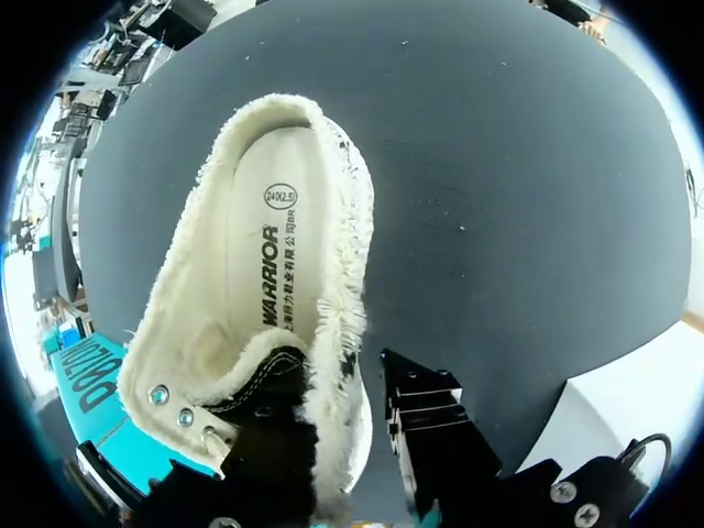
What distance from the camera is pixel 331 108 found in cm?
10.8

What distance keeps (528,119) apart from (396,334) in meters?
0.160

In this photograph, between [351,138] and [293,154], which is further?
[351,138]

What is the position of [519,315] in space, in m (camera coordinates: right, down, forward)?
(0.096, 0.026, 0.116)

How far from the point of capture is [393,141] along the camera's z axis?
0.108 meters

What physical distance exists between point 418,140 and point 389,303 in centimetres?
9.0

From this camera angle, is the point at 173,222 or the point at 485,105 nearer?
the point at 485,105

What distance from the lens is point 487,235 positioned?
0.365 feet

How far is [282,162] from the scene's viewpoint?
92 millimetres

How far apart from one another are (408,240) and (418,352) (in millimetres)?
65

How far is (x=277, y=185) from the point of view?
96mm

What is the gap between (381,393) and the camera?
0.137 m

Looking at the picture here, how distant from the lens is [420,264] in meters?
0.119

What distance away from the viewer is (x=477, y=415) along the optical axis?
13.3 cm

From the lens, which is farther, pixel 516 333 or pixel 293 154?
pixel 516 333

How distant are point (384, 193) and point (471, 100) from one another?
81mm

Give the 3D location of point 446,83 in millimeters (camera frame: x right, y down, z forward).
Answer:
(49, -112, 96)
